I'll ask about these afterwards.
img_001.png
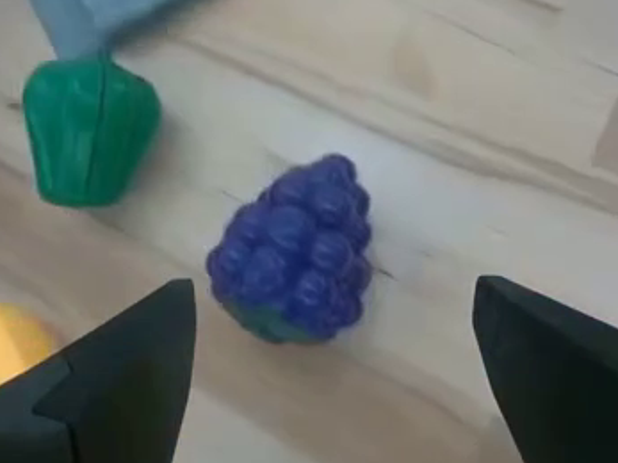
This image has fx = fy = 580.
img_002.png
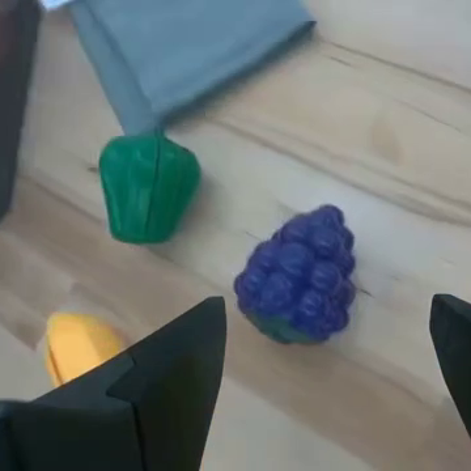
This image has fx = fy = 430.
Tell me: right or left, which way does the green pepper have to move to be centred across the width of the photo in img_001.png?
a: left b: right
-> b
